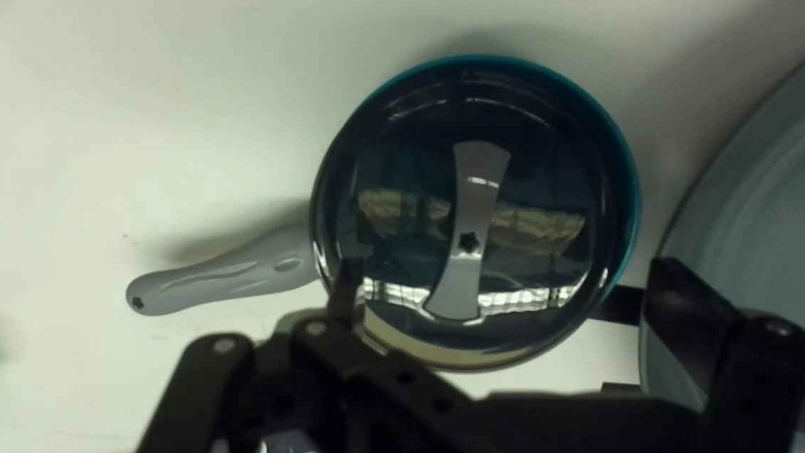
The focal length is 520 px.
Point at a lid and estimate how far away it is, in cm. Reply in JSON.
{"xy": [474, 221], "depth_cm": 17.9}
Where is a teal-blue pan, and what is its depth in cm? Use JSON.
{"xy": [633, 185], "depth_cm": 17.8}
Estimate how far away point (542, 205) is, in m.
0.180
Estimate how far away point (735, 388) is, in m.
0.089
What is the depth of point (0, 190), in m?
0.247
